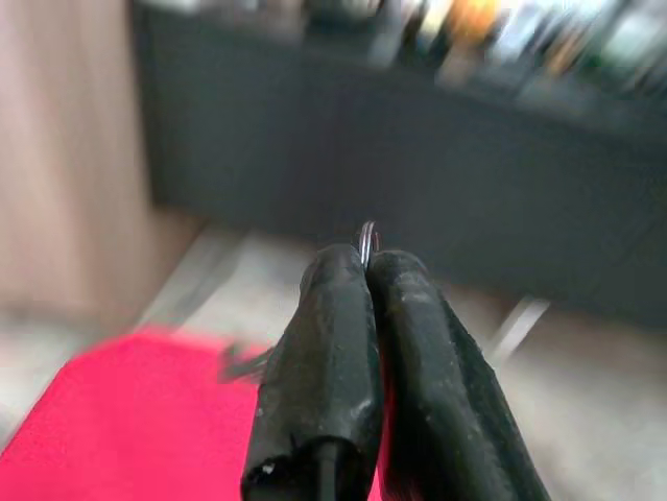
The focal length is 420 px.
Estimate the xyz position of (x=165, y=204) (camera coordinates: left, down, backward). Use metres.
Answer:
(0.298, -0.082, -0.740)

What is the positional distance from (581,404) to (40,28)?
109.9cm

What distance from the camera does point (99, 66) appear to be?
540 mm

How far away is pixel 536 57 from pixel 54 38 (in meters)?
0.75

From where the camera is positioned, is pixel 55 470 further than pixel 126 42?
No

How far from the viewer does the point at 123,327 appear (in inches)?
31.73

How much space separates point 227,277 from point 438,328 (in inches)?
37.24

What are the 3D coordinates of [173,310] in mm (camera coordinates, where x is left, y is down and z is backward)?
(330, 123, -866)

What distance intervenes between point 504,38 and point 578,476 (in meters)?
0.80

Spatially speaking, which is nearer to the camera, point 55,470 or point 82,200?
point 55,470

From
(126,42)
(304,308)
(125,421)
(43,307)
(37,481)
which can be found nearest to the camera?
(304,308)

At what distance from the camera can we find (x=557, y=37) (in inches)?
30.18

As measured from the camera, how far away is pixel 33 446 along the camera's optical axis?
0.23 m

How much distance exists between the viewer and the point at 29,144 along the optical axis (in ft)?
1.59

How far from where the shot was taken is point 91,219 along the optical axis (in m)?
0.61

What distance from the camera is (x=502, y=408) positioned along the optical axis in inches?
2.31

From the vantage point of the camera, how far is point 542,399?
0.88 meters

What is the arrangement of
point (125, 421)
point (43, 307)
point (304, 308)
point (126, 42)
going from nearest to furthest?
point (304, 308) < point (125, 421) < point (126, 42) < point (43, 307)

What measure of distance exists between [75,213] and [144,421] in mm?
432

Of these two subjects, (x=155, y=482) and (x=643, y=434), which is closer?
(x=155, y=482)

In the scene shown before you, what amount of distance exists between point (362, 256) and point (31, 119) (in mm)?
524

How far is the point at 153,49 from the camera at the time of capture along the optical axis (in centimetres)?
55.8

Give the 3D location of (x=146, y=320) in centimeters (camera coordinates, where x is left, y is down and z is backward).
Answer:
(37.1, 13.9, -83.3)
